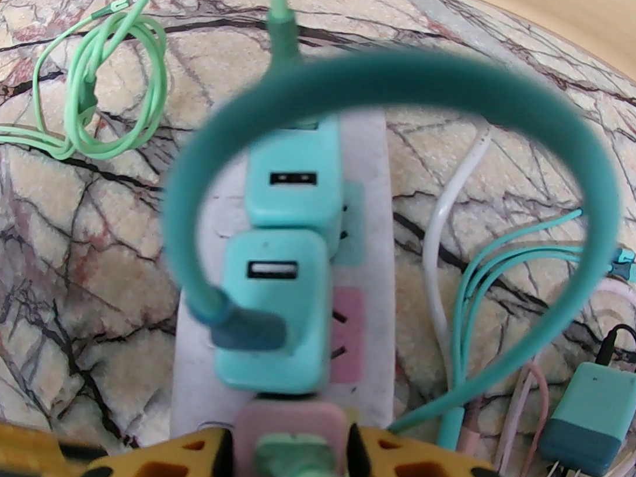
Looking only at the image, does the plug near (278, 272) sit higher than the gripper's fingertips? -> yes
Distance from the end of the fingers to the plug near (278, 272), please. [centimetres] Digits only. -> 3.7
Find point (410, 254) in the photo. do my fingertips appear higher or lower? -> lower
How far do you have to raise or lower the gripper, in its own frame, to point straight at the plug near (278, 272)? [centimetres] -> up by 3.2
